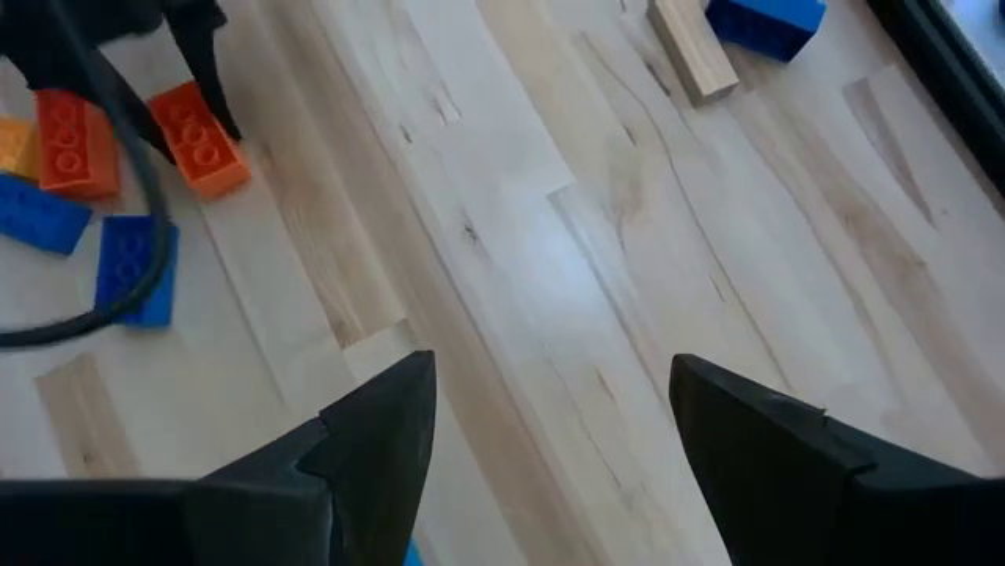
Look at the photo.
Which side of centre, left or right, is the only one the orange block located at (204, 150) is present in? Left.
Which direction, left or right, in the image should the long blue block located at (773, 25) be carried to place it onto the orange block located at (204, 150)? Left.
